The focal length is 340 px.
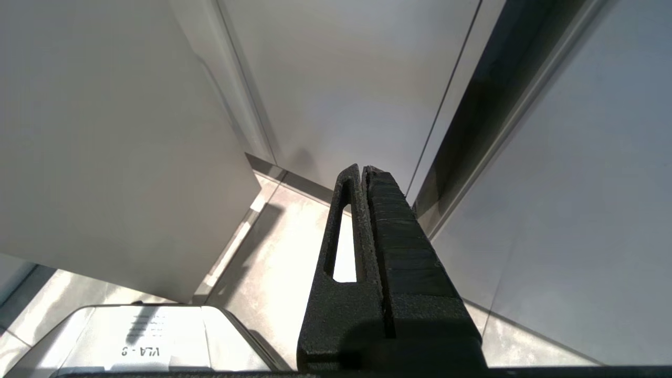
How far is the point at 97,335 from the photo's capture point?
52.1 cm

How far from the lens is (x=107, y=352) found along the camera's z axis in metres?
0.509

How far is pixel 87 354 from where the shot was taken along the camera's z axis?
1.674 ft
